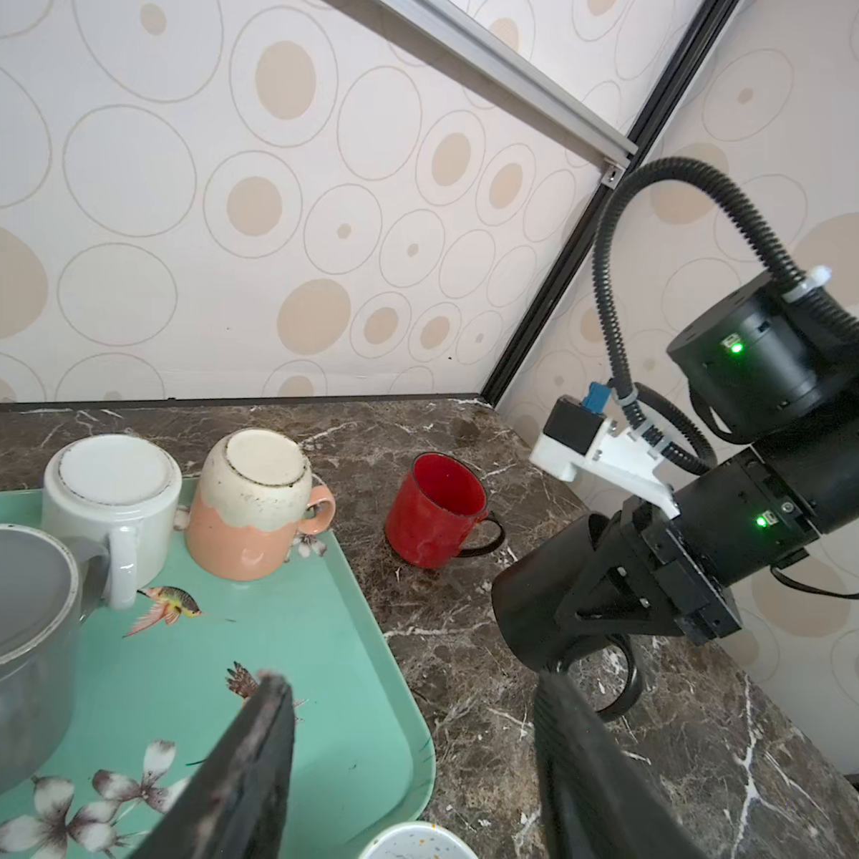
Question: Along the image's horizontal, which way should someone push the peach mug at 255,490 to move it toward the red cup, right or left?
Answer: right

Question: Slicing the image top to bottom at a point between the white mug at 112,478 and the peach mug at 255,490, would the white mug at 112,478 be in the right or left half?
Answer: left

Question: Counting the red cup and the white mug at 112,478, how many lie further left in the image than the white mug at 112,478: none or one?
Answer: none

